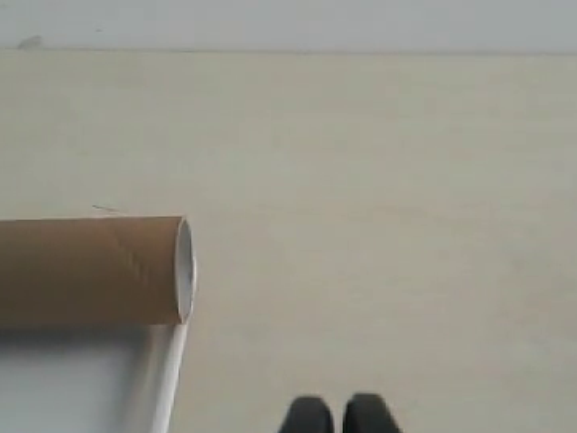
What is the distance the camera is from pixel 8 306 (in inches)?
14.08

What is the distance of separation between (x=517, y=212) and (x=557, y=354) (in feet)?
0.404

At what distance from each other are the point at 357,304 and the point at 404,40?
1.063 feet

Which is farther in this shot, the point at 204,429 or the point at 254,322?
the point at 254,322

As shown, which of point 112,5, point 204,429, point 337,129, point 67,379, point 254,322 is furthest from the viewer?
point 112,5

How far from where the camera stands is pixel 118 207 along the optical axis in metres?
0.480

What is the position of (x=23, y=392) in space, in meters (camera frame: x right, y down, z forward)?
(-0.118, 0.079, 0.360)

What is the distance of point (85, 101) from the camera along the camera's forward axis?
59.8cm

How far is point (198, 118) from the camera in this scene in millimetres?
576

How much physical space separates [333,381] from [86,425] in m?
0.109

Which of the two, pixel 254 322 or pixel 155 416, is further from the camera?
pixel 254 322

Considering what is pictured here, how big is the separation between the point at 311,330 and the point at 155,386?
8.0 cm

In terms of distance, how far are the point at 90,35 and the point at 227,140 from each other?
0.192 metres

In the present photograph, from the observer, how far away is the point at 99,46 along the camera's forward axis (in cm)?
67.0

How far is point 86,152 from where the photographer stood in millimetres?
536

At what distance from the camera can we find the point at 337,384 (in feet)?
1.173

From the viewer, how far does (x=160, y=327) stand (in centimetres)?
39.2

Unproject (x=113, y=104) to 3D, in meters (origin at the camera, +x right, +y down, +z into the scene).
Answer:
(-0.127, -0.082, 0.593)

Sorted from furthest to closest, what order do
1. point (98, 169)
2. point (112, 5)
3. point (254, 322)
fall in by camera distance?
point (112, 5) > point (98, 169) > point (254, 322)

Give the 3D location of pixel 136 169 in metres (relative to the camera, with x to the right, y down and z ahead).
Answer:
(-0.097, -0.030, 0.516)

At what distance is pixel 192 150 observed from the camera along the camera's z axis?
0.537m

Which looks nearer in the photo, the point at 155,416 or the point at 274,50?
the point at 155,416

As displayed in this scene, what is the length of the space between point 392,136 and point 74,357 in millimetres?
276
